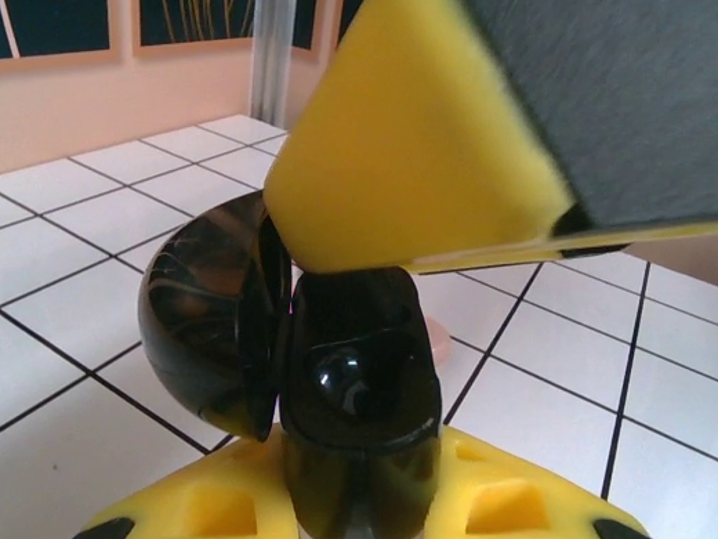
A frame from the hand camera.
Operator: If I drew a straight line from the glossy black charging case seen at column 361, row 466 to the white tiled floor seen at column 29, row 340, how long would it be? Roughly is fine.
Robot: 0.37 m
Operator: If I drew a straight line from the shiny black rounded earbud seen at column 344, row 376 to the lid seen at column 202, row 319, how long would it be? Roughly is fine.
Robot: 0.02 m
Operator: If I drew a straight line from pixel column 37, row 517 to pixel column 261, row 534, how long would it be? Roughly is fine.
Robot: 0.26 m
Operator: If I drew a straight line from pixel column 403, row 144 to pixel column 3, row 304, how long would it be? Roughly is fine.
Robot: 0.41 m
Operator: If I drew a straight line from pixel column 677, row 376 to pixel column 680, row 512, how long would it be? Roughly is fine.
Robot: 0.14 m
